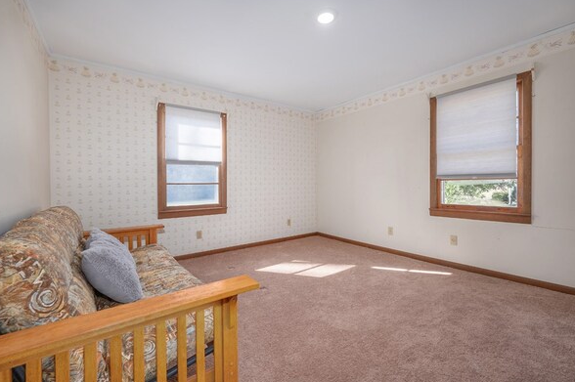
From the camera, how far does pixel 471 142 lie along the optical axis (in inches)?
116

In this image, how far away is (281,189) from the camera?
14.8 feet

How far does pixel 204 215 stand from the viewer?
12.3 ft

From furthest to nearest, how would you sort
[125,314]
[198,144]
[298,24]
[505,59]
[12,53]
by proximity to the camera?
[198,144]
[505,59]
[298,24]
[12,53]
[125,314]

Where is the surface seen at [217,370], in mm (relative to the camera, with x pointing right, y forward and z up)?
(-285, 1082, -735)

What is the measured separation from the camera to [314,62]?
2.92 meters

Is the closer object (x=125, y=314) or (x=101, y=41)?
(x=125, y=314)

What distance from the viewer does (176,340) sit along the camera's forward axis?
1.08m

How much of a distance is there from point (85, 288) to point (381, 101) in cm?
391

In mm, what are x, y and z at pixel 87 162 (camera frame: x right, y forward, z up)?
(-2231, 2947, 317)

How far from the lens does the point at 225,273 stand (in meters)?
3.06

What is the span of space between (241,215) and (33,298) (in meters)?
3.26

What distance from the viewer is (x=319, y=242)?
4429mm

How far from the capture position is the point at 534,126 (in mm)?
2541

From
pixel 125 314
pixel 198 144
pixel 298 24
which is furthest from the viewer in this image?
pixel 198 144

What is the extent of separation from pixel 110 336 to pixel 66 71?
3.18 m

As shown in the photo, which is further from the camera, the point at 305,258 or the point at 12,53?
the point at 305,258

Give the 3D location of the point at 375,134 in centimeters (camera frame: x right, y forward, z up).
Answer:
(132, 395, 85)

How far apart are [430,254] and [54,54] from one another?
15.8 ft

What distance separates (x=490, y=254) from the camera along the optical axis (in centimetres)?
285

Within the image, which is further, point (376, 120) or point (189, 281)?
point (376, 120)

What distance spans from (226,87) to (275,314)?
2.99 m

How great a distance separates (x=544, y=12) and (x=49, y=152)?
4672 mm
